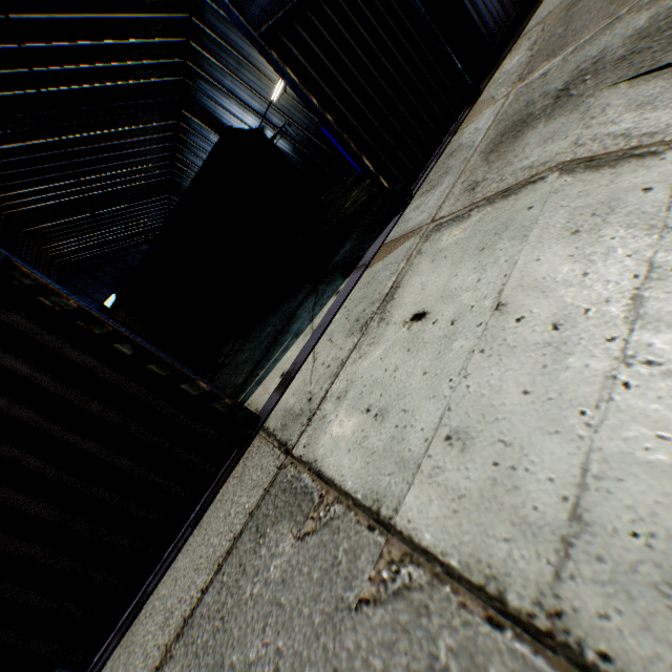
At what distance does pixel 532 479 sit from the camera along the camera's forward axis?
2342mm

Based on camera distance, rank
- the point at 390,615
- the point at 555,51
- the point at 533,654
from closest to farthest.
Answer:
the point at 533,654 < the point at 390,615 < the point at 555,51

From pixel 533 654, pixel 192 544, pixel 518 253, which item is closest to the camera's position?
pixel 533 654

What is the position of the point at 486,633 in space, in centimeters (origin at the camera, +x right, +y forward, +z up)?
(90, 201, -178)

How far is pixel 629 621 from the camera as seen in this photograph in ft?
5.73

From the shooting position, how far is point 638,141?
365cm

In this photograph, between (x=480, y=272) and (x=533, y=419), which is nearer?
(x=533, y=419)

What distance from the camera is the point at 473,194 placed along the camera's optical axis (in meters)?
5.49

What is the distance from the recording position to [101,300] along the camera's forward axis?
44.1m

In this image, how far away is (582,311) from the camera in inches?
113

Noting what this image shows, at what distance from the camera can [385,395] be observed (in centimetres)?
382

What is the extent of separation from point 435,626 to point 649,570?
4.13ft

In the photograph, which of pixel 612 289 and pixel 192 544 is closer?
pixel 612 289

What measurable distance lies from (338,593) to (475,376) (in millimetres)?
2110

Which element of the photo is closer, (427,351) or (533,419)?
(533,419)

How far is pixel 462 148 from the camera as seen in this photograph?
7.46 m

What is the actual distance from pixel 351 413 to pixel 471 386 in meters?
1.59

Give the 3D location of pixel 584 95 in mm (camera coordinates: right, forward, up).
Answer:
(3548, 4801, 3443)

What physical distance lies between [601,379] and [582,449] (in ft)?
1.86

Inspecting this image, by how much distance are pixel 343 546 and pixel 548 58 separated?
9.63 meters

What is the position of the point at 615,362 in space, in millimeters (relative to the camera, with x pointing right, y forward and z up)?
(2077, 2494, -199)

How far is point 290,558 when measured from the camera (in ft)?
10.8

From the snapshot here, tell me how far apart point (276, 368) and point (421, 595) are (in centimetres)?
563
